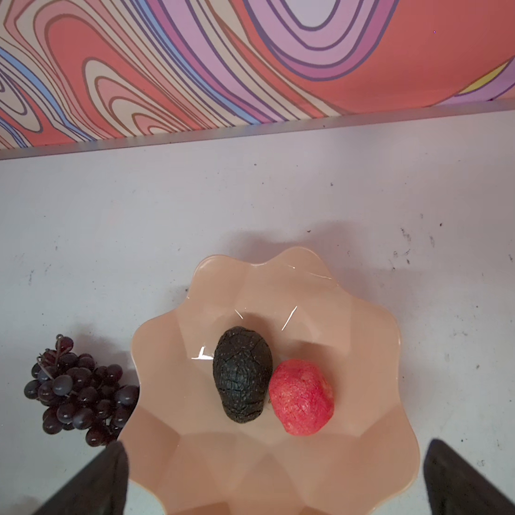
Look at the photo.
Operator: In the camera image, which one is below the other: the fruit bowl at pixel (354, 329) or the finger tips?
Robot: In the camera image, the finger tips are below the fruit bowl at pixel (354, 329).
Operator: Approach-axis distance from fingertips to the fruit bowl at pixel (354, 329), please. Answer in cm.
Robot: Depth-wise, along the approach, the fruit bowl at pixel (354, 329) lies in front of the fingers by 18 centimeters.
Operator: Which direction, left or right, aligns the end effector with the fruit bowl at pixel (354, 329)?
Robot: To reach the fruit bowl at pixel (354, 329), the hand has to go right.
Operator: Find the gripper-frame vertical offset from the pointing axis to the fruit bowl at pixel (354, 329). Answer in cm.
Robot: The gripper's vertical error to the fruit bowl at pixel (354, 329), expressed in its own frame, is 8 centimeters down.
